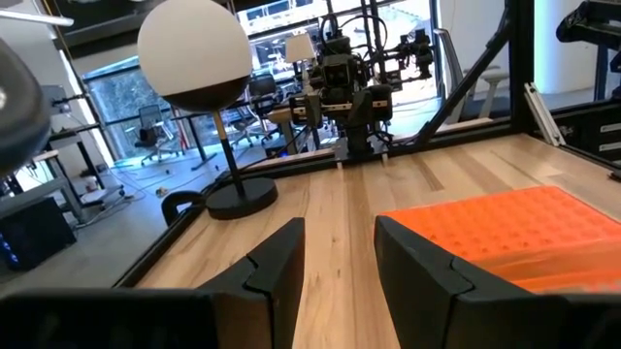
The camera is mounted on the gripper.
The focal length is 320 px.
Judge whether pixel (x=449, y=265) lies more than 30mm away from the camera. yes
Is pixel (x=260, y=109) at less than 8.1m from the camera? yes
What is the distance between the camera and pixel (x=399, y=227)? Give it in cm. Roughly 9cm.
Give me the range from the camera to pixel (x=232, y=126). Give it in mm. It's 4748mm away.
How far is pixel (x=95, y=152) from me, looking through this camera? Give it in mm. Estimated at 3742mm.
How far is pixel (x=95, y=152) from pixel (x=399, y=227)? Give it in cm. Around 451cm, point to point.
